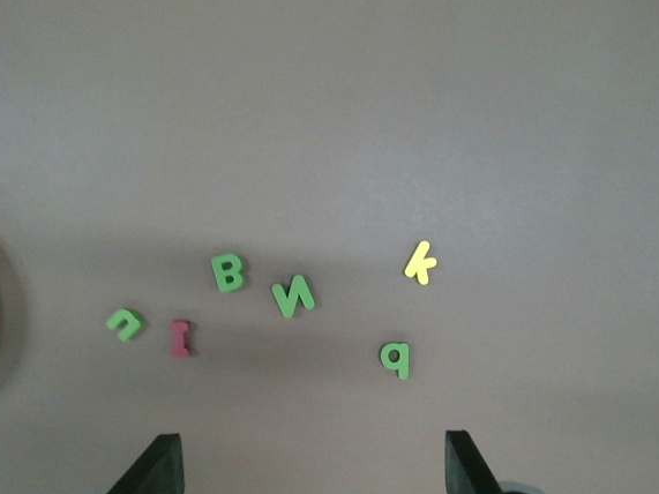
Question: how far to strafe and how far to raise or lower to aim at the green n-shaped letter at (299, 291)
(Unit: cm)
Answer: 2.5 left / 2.1 up

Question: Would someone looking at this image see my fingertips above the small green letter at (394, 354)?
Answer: no

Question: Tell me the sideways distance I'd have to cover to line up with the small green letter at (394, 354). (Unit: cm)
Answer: 5.8 right

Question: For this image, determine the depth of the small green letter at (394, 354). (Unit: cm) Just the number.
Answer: 39.7

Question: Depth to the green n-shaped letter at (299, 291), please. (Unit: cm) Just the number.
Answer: 38.7

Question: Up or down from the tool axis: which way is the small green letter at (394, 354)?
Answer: down

